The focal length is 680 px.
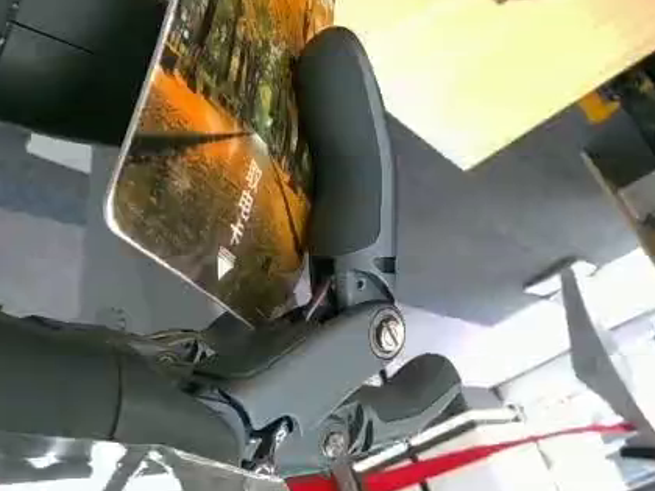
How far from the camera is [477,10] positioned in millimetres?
421

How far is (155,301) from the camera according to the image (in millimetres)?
1159

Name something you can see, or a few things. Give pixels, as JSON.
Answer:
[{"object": "card", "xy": [226, 83]}]

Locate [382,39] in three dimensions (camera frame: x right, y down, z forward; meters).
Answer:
(0.034, -0.128, 0.413)

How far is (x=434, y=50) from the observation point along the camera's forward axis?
44.0cm

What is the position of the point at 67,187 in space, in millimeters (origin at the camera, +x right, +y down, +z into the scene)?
(-620, -139, 1595)

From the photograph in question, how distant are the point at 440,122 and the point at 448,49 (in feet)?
0.269

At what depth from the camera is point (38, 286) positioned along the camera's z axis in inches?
75.44

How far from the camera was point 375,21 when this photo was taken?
0.397m

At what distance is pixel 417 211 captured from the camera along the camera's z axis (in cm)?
237.5

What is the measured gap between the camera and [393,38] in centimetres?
41.6

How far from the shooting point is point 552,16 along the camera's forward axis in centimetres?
45.4
